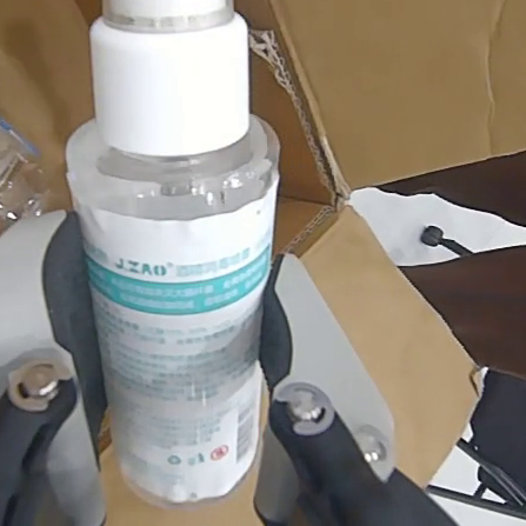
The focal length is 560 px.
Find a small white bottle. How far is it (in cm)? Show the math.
Position in the image: (172, 172)
Endpoints: (67, 153), (278, 153)
Apparent size = 278 - 67 = 211 px
Actual size: about 4.0 cm
Depth = focal length * actual size / apparent size = 560 * 4.0 / 211 = 10.6 cm
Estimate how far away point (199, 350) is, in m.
0.12
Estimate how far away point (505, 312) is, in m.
0.73
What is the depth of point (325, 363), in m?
0.10
